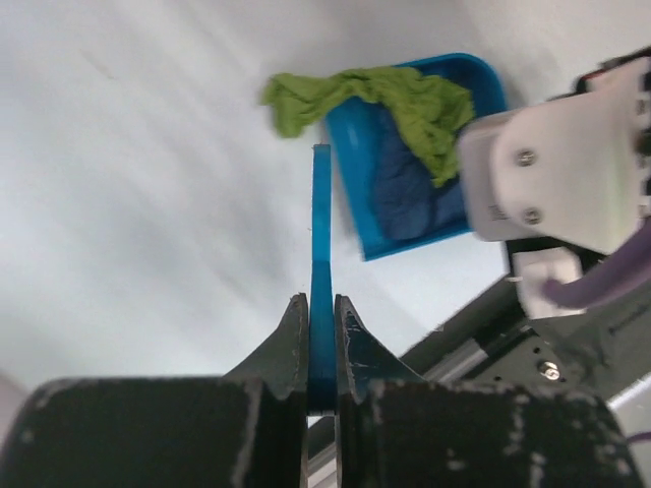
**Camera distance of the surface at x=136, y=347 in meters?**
The depth is 0.327 meters.

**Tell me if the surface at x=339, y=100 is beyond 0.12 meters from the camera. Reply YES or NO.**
YES

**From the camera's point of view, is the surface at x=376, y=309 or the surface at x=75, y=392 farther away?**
The surface at x=376, y=309 is further away.

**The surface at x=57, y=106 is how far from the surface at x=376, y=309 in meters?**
My estimate is 0.278 meters.

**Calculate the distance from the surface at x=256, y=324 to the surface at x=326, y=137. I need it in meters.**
I get 0.158 meters.

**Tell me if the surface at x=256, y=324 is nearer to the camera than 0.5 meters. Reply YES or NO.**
YES

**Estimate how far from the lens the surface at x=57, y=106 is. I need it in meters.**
Looks like 0.275 meters.

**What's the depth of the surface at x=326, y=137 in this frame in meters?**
Roughly 0.286 meters.

